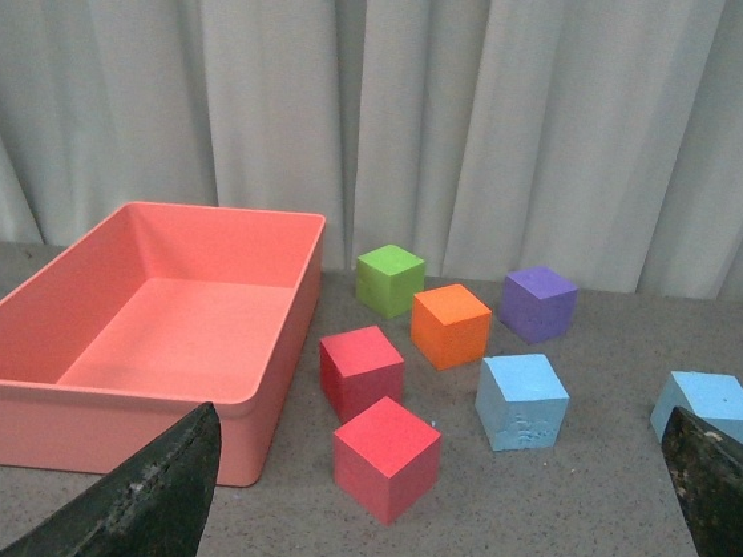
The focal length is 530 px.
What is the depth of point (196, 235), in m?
0.653
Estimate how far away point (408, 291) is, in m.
0.643
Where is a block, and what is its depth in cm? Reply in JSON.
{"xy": [384, 448], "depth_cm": 38.9}
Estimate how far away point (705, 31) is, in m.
0.539
